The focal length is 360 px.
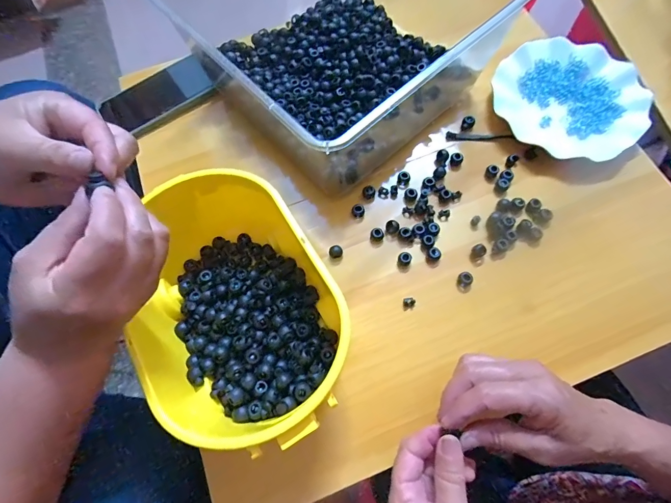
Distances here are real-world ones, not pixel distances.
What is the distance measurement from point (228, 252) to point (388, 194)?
0.202 meters

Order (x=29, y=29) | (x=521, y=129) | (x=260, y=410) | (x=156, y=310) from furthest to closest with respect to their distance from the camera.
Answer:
(x=29, y=29)
(x=521, y=129)
(x=156, y=310)
(x=260, y=410)

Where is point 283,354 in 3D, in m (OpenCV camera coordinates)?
(-0.050, 0.098, 0.341)

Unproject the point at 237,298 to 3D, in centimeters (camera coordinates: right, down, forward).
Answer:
(-10.2, 4.9, 37.2)

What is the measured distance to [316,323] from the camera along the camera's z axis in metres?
0.350

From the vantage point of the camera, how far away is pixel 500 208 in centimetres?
42.0

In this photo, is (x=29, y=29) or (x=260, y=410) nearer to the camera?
(x=260, y=410)

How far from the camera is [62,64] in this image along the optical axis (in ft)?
4.247

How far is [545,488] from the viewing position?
0.367 metres

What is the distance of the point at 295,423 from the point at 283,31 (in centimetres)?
50.0

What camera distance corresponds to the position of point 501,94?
463mm

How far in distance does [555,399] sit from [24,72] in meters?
1.779

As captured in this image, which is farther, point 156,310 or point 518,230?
point 518,230

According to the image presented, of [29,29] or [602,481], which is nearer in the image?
[602,481]

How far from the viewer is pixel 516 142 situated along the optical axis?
457 millimetres

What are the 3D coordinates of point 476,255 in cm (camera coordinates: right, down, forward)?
(16.1, 0.5, 40.6)

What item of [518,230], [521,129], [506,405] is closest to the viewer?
[506,405]

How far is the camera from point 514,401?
26.4 centimetres

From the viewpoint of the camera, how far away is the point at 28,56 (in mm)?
1300

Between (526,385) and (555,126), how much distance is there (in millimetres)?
351

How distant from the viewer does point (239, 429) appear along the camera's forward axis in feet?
0.993

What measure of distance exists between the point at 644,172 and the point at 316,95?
416mm

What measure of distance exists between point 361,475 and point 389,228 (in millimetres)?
254
